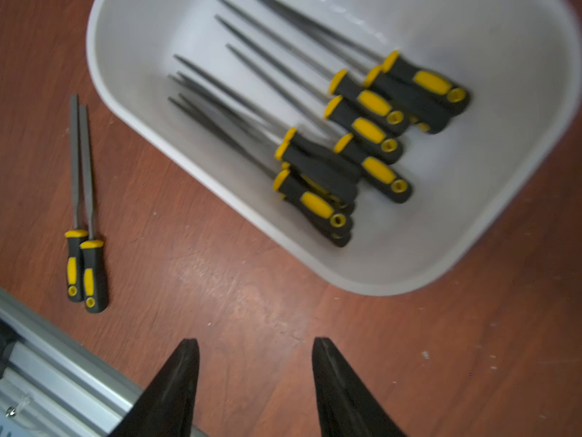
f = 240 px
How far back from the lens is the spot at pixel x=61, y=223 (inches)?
about 8.0 in
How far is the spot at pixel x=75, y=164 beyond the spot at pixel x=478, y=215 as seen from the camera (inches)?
about 2.4 in
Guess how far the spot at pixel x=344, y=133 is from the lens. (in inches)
about 7.6 in
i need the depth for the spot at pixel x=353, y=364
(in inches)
about 8.3 in
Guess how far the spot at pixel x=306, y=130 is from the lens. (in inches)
about 7.7 in
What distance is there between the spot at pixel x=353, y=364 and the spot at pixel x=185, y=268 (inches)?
about 6.3 in
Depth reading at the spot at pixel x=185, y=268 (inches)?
about 8.1 in
